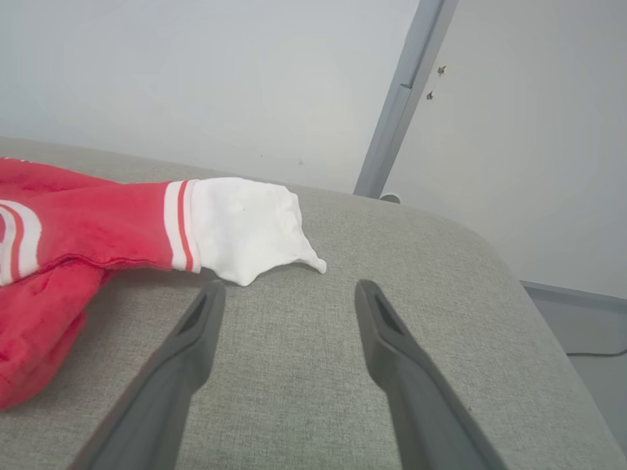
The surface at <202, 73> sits 45.1 cm from the camera.
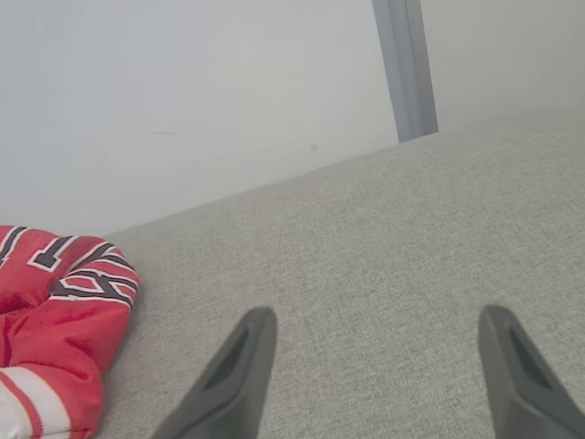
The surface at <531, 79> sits 64.4 cm from the camera.
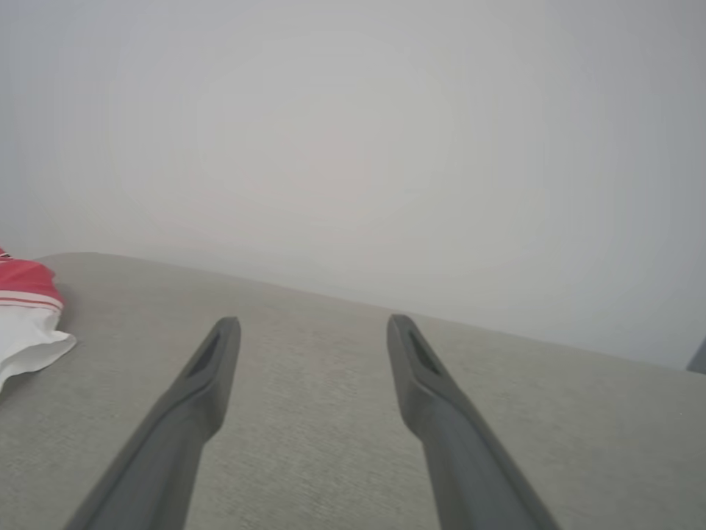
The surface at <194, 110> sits 54.5 cm from the camera.
